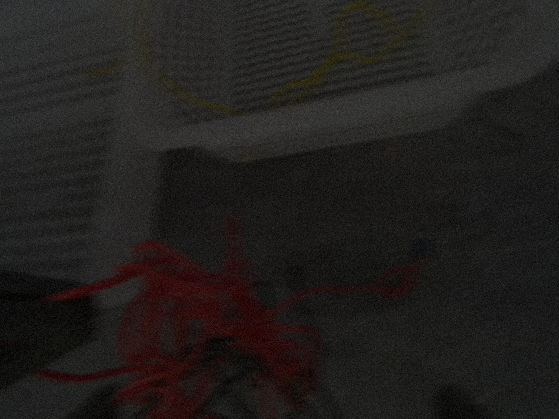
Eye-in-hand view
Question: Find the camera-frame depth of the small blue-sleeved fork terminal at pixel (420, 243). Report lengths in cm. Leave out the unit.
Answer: 27.3

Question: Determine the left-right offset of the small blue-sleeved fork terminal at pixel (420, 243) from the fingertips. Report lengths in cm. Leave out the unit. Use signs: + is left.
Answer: -10.6

